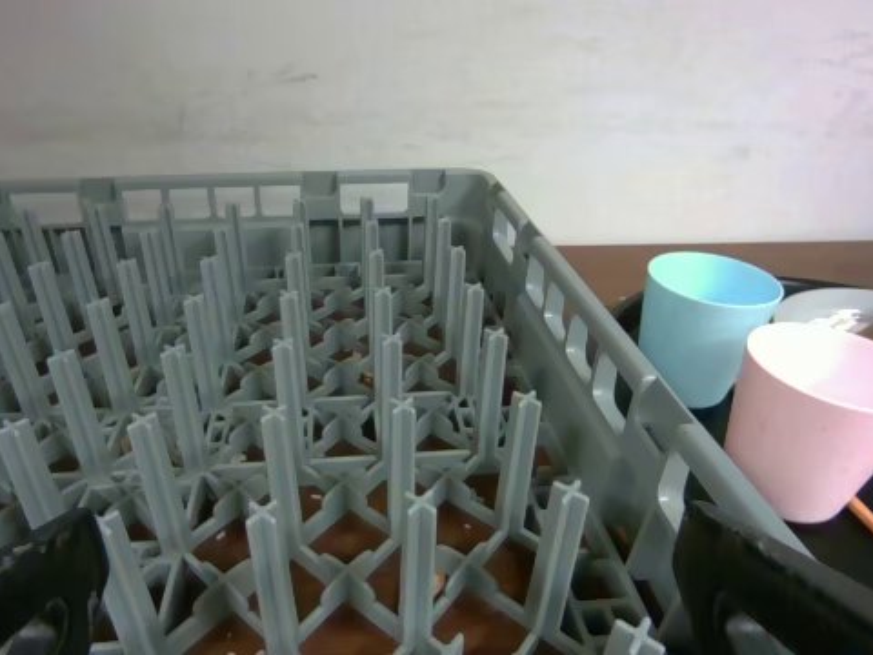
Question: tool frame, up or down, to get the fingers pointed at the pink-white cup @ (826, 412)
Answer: down

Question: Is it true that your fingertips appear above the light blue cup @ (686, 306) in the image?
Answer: no

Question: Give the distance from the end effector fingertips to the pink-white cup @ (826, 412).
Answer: 25.6 cm

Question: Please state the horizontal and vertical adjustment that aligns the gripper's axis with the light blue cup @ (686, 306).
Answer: 17.2 cm right; 7.0 cm down

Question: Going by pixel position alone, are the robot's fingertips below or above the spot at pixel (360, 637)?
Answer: above

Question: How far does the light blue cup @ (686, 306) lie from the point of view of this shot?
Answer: 34.8 cm

